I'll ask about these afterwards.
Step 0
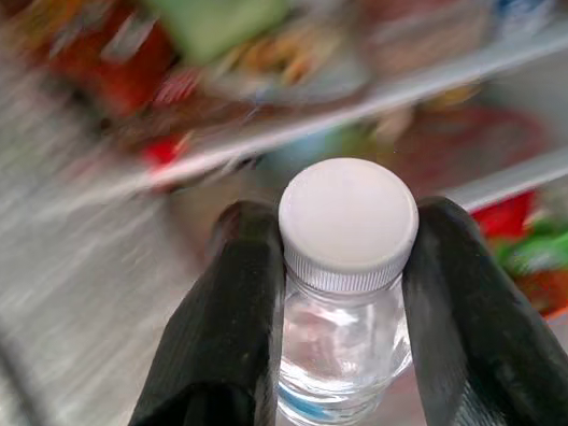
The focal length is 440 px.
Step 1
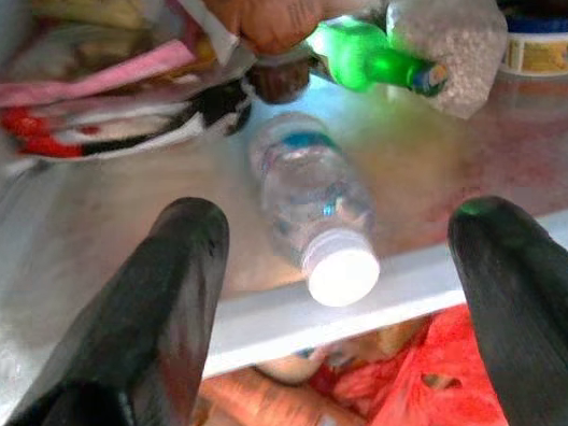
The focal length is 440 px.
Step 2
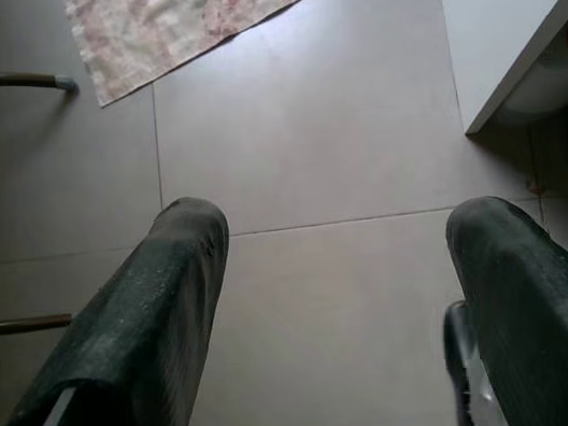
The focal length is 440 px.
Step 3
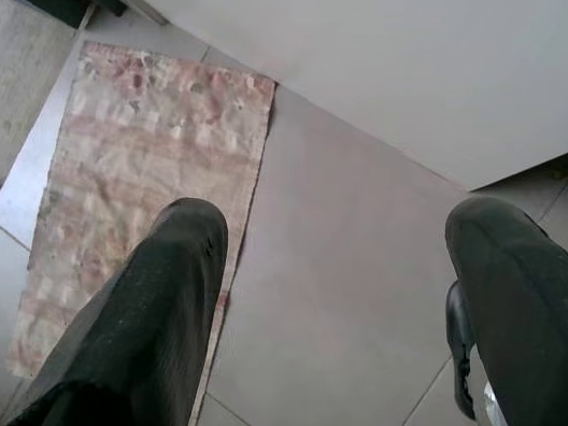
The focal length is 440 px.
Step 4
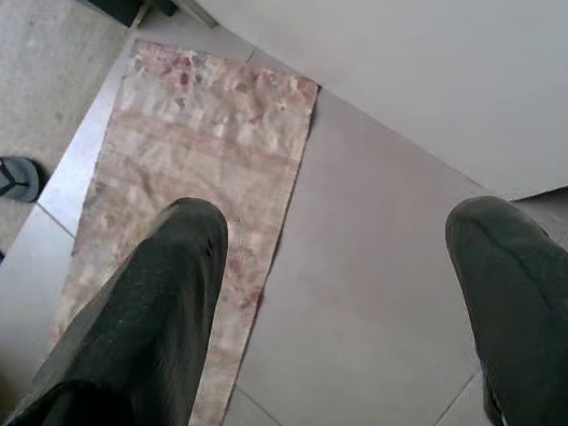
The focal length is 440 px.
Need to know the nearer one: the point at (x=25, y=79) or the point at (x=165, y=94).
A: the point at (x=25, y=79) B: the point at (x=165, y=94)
B
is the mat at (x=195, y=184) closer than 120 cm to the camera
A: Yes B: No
A
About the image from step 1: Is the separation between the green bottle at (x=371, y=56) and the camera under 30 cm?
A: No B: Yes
A
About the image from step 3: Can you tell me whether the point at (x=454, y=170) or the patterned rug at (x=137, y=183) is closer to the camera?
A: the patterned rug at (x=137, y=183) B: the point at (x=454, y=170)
B
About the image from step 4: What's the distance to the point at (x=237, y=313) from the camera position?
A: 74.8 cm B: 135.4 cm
A
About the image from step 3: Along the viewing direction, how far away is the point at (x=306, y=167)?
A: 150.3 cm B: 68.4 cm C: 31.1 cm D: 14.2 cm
B
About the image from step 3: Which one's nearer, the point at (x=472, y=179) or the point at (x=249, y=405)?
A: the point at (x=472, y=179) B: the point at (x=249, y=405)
A
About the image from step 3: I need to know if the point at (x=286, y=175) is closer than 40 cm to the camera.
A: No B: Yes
A
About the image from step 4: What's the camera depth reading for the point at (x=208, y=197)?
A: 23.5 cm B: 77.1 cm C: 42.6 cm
B
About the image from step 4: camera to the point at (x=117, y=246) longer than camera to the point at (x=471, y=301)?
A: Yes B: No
A
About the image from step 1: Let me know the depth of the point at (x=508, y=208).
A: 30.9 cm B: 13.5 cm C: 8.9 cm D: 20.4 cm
C
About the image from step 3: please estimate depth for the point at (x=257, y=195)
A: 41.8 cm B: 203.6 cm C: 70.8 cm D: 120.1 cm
C
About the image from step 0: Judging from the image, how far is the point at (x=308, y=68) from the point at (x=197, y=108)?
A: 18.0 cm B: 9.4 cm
B
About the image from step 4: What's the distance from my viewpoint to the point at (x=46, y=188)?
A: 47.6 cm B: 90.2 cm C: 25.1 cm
B
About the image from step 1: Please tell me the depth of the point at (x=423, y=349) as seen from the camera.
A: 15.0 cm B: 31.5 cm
B
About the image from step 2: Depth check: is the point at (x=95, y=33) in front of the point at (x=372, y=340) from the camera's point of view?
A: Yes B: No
B
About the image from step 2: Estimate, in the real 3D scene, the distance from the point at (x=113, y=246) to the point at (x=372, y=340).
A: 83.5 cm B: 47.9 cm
B
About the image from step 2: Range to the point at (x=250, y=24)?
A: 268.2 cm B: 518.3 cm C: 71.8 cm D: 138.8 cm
C
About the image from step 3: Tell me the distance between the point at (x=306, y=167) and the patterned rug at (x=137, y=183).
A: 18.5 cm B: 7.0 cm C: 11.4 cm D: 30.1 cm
D
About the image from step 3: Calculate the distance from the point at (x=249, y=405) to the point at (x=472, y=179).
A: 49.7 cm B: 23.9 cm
A
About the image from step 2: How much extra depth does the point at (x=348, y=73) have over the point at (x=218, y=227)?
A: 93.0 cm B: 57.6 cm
B
